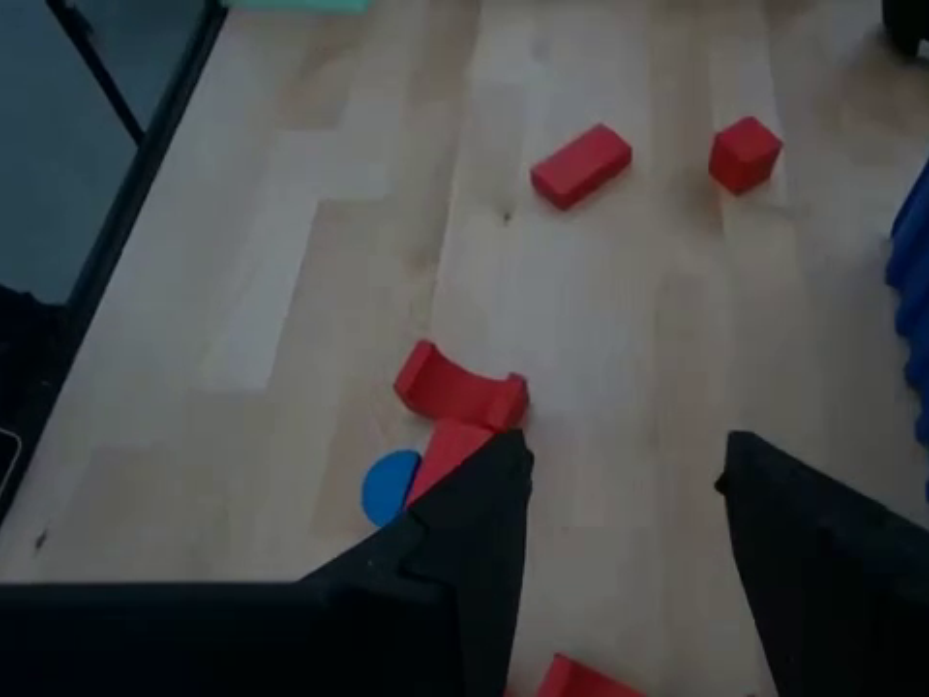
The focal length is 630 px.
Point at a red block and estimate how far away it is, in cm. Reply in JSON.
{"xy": [595, 157], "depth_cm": 39.7}
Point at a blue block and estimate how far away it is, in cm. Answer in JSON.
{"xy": [391, 473], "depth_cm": 29.1}
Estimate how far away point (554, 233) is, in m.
0.389
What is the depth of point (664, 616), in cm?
28.9
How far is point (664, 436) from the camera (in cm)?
32.8
